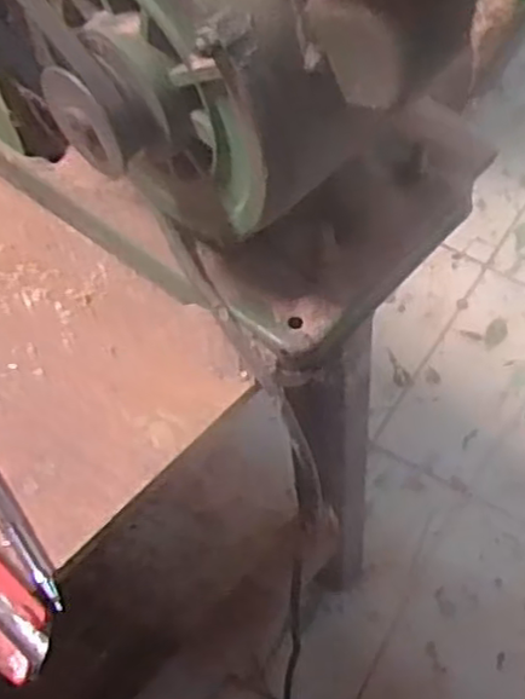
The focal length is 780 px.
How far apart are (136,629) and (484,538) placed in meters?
0.531

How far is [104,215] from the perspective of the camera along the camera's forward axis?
442mm

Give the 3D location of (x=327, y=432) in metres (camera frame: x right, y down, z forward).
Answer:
(0.060, 0.078, 0.705)

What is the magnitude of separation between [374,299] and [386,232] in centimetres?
3.5

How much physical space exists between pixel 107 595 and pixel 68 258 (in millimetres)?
727

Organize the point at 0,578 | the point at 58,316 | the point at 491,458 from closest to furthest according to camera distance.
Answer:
the point at 0,578 → the point at 58,316 → the point at 491,458

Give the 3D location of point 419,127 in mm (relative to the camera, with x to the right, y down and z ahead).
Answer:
(97, -129, 492)

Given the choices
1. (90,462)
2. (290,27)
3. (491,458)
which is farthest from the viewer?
(491,458)

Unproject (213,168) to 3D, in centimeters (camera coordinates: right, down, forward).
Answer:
(-1.8, -7.1, 34.7)

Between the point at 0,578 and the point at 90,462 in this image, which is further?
the point at 90,462

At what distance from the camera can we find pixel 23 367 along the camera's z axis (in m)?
0.414

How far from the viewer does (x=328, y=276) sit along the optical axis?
0.405 m

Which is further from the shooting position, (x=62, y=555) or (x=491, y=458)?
(x=491, y=458)

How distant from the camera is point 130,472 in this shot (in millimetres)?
377

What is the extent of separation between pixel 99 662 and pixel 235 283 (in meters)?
0.842

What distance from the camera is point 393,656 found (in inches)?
38.40

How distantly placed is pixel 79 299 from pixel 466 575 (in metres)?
0.776

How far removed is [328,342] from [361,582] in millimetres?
718

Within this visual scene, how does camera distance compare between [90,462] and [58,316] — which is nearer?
[90,462]

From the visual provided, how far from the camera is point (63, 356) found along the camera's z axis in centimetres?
41.7

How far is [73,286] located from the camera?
444 millimetres

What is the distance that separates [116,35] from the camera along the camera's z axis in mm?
324

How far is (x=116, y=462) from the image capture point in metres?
0.380
